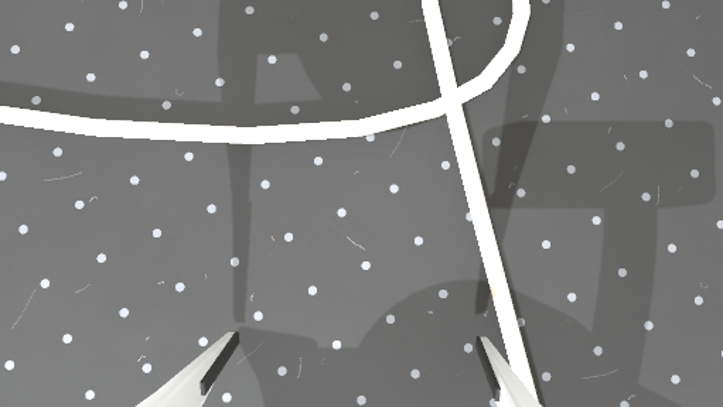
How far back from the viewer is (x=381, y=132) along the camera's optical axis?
14.1cm

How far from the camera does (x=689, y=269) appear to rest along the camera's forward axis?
13.2 centimetres

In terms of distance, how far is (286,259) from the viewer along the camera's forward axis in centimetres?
14.0

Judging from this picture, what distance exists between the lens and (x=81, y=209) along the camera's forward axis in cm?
14.4

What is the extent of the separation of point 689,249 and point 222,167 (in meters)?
0.181

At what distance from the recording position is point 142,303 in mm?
141

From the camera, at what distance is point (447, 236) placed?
0.137m

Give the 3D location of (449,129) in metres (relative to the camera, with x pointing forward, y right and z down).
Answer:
(0.140, 0.034, -0.029)

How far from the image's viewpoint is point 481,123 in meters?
0.139

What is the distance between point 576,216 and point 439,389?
3.27 inches

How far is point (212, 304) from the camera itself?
14.0cm

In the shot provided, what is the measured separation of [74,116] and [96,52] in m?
0.027

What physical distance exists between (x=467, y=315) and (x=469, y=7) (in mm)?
120

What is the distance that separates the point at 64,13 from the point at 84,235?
8.6 centimetres

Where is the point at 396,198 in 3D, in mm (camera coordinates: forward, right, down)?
(139, 14, -2)

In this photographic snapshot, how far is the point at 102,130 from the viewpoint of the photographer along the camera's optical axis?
0.140 meters

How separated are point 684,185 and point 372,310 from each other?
13.0 cm

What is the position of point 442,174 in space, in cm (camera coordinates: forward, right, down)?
(13.9, 3.1, -1.1)
